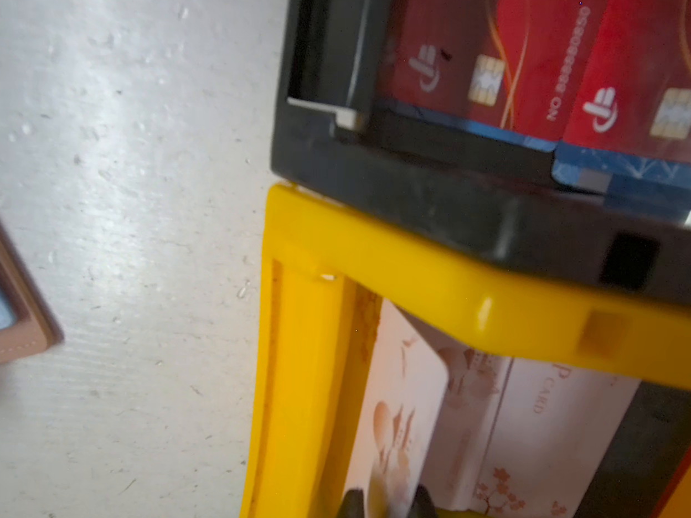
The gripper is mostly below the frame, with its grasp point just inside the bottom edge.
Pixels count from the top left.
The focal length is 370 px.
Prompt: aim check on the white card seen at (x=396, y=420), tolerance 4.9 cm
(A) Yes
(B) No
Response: A

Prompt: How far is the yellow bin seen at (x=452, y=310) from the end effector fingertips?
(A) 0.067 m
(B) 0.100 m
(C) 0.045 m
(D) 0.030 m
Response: A

